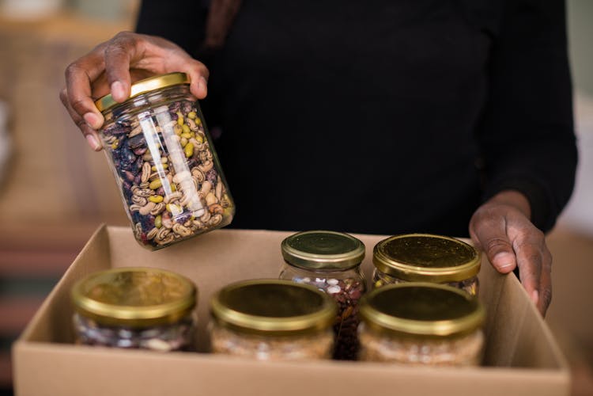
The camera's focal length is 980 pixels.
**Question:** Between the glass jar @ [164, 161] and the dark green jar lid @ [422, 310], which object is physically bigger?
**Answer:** The glass jar.

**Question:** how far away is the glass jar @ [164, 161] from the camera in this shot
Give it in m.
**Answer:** 0.758m.

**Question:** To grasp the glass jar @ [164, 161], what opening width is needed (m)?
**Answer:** 0.080m.

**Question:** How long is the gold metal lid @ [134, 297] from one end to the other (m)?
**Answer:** 0.087m.

